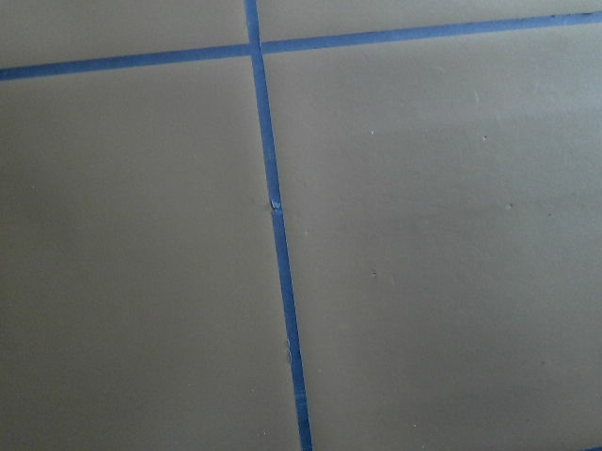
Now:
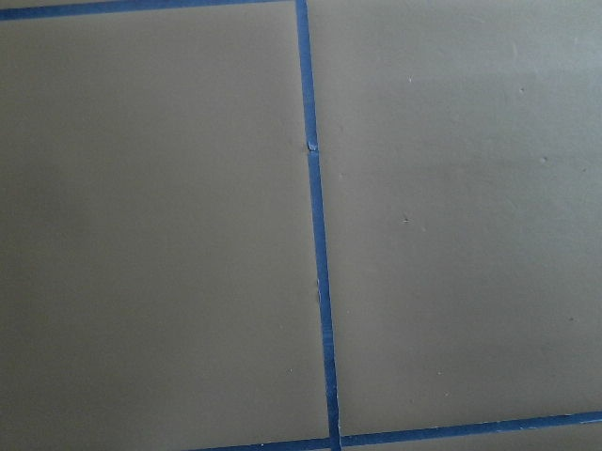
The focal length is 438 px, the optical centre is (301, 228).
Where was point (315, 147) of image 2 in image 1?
[279, 204]
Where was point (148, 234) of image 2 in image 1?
[109, 303]
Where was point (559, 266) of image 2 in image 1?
[528, 311]
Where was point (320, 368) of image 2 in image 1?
[294, 429]
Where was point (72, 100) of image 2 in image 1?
[22, 168]
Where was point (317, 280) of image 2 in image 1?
[287, 340]
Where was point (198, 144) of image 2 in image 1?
[158, 208]
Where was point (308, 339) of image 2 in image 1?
[280, 401]
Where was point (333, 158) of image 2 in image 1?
[298, 215]
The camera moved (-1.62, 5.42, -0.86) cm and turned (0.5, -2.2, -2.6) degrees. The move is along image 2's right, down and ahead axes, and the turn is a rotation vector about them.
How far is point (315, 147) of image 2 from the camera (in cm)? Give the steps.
Same point in image 1: (279, 204)
Lens distortion: small
Without the rotation = (279, 204) rotated by (-0.5, 2.2, 2.6) degrees = (297, 207)
Shift in y = 207 - 147 = 60 px
Pixels from centre = 207 - 228 = -21 px
Depth = (focal length × move down - pixels from centre × move ahead) / shift = (438 × 5.42 - (-21) × (-0.86)) / 60 = (2373.96 - 18.06) / 60 = 2355.9 / 60 = 39.3 cm
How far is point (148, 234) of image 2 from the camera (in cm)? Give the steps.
Same point in image 1: (109, 303)
Lens distortion: small
Without the rotation = (109, 303) rotated by (-0.5, 2.2, 2.6) degrees = (125, 297)
Shift in y = 297 - 234 = 63 px
Pixels from centre = 297 - 228 = 69 px
Depth = (focal length × move down - pixels from centre × move ahead) / shift = (438 × 5.42 - 69 × (-0.86)) / 63 = (2373.96 - (-59.34)) / 63 = 2433.3 / 63 = 38.6 cm
